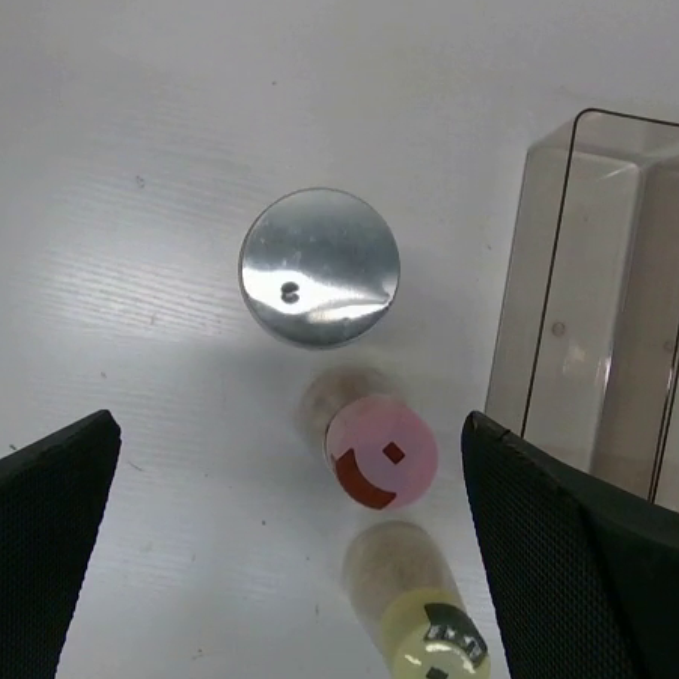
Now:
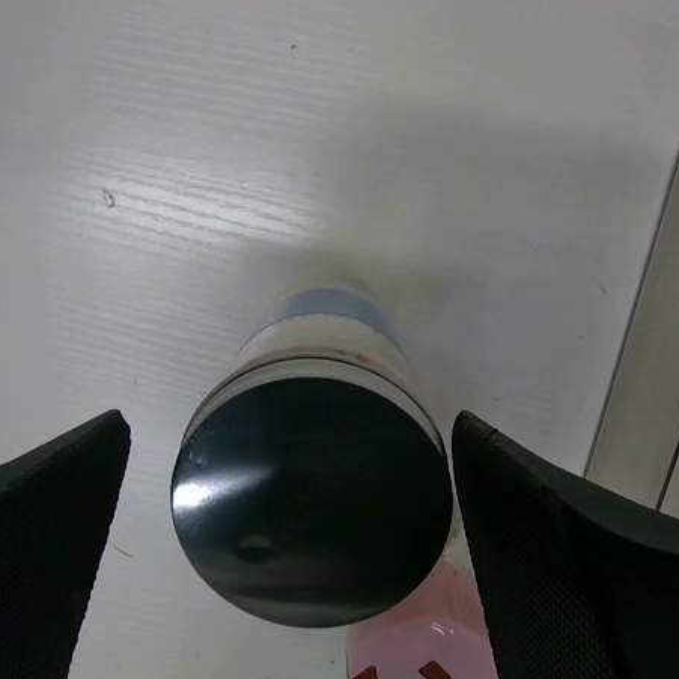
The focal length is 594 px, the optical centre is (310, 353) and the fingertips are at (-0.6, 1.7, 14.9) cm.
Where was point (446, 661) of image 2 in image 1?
[400, 442]
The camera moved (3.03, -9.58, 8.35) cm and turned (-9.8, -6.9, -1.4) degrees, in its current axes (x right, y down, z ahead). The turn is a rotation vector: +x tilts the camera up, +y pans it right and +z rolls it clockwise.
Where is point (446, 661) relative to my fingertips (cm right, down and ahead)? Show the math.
Same point in image 1: (400, 442)
Lens distortion: small
Corrected for the turn = (400, 442) rotated by (9.8, 6.9, 1.4) degrees = (473, 344)
Shift in y = 344 - 661 = -317 px
Pixels from centre = 344 - 353 = -9 px
Depth = (focal length × move down - pixels from centre × move ahead) / shift = (594 × (-9.58) - (-9) × 8.35) / (-317) = (-5690.52 - (-75.15)) / (-317) = -5615.37 / (-317) = 17.7 cm
Right of the camera = (x - centre x) × depth / focal length = (446 - 310) × 17.7 / 594 = 4.1 cm
Down from the camera = (y - centre y) × depth / focal length = (661 - 353) × 17.7 / 594 = 9.2 cm
From the fingertips = (right, down, depth) - fingertips = (4.1, 9.2, 17.7) - (-0.6, 1.7, 14.9) = (4.7, 7.5, 2.8) cm
Is that point where the fingertips would close? no
